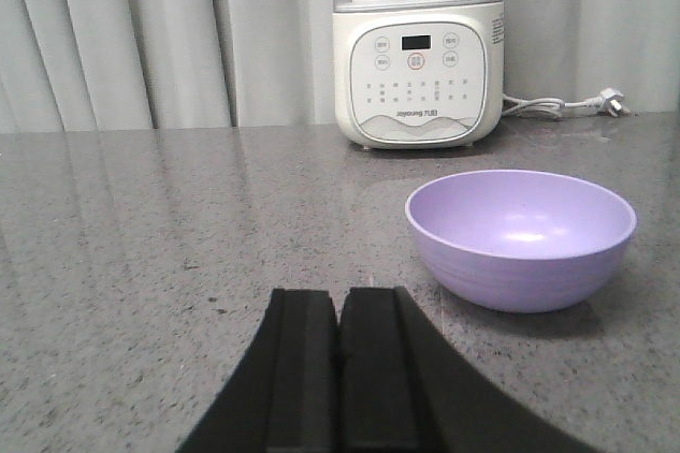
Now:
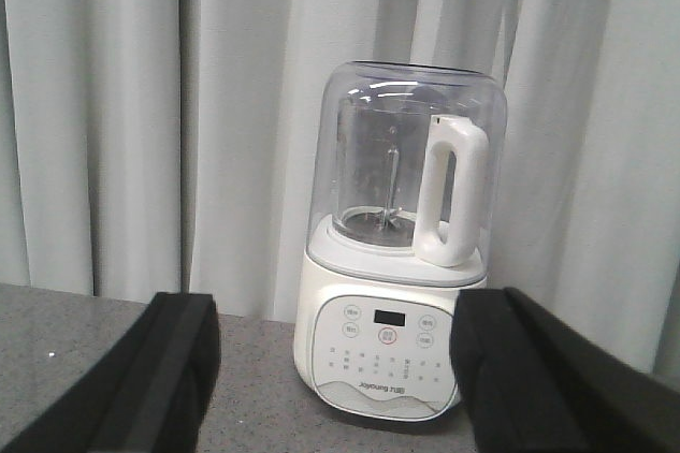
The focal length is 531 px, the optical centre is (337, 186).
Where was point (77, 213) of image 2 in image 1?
[127, 51]
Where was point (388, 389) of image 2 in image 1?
[422, 113]
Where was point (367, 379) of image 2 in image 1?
[403, 107]
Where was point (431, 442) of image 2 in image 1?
[467, 159]
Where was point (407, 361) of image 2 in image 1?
[437, 82]
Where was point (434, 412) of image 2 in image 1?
[467, 129]
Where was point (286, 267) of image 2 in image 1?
[320, 70]
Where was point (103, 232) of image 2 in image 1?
[152, 70]
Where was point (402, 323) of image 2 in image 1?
[428, 46]
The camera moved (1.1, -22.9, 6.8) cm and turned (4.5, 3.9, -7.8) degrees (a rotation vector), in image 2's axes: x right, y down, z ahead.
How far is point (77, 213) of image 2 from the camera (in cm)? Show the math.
Same point in image 1: (127, 51)
Lens distortion: small
Corrected for the turn = (127, 51) rotated by (-4.5, -3.9, 7.8) degrees = (106, 62)
Disparity in y = 62 − 213 = -151 px
Pixels from centre = 62 − 186 = -124 px
Depth = (focal length × move down − pixels from centre × move ahead) ÷ disparity = (531 × (-22.9) − (-124) × 6.8) ÷ (-151) = (-12159.9 − (-843.2)) ÷ (-151) = -11316.7 ÷ (-151) = 74.9 cm
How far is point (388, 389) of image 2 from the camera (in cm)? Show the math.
Same point in image 1: (422, 113)
Lens distortion: small
Corrected for the turn = (422, 113) rotated by (-4.5, -3.9, 7.8) degrees = (391, 165)
Disparity in y = 165 − 389 = -224 px
Pixels from centre = 165 − 186 = -21 px
Depth = (focal length × move down − pixels from centre × move ahead) ÷ disparity = (531 × (-22.9) − (-21) × 6.8) ÷ (-224) = (-12159.9 − (-142.8)) ÷ (-224) = -12017.1 ÷ (-224) = 53.6 cm
